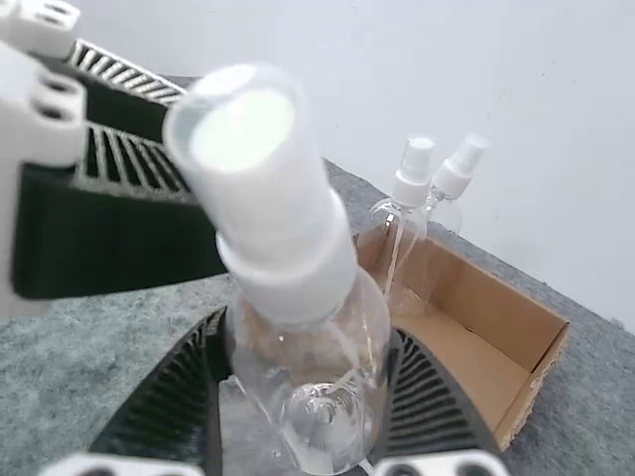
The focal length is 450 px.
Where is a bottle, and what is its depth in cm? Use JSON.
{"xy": [398, 215], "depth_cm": 29.0}
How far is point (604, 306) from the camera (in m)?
0.443
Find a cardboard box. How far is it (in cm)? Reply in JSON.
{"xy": [499, 341], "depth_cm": 34.9}
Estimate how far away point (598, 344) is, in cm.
40.3
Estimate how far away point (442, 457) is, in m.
0.074
